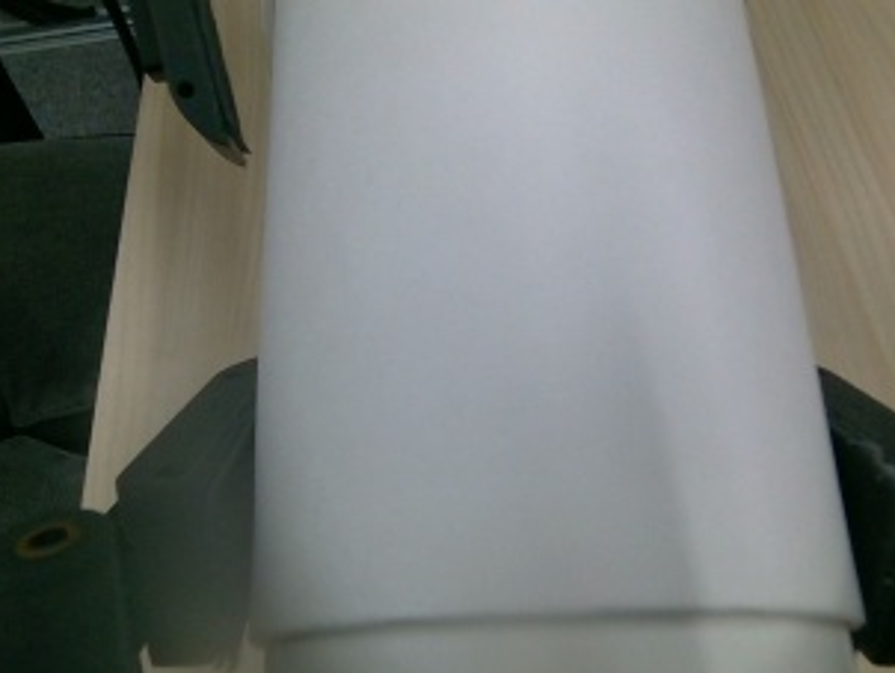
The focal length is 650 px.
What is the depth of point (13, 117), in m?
0.519
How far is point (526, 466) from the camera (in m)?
0.062
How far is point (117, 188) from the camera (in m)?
0.375
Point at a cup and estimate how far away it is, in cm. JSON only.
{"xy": [540, 324], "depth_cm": 6.4}
